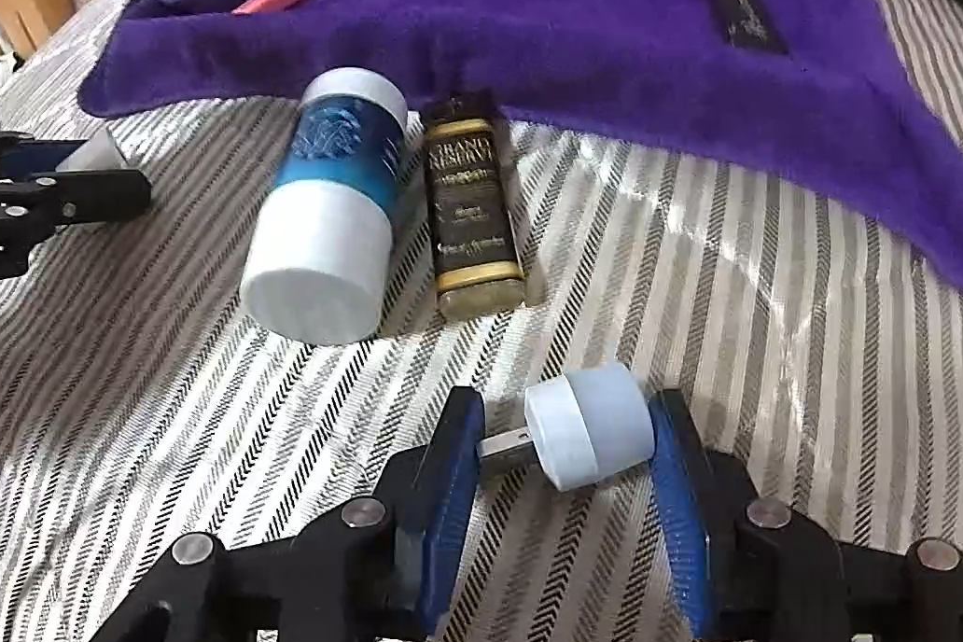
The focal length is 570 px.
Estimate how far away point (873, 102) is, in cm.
13.9
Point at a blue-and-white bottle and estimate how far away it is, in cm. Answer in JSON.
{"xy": [331, 203], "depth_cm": 12.7}
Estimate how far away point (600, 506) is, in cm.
11.4
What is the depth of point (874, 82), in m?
0.140
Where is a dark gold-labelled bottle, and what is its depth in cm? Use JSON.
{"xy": [471, 203], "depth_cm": 15.4}
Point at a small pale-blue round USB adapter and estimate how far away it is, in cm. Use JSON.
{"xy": [593, 437], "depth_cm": 10.3}
